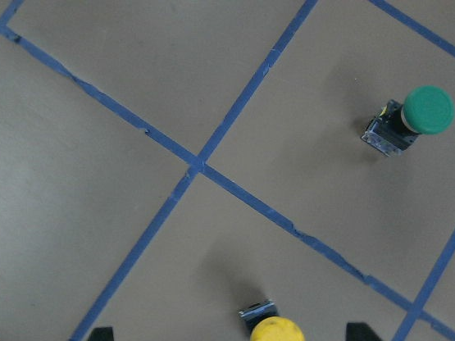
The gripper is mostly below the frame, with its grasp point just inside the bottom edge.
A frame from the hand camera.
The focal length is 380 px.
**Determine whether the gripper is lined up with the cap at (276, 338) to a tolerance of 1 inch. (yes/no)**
No.

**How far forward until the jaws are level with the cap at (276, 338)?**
4.3 inches.

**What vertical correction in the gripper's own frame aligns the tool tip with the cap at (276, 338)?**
2.2 inches down.

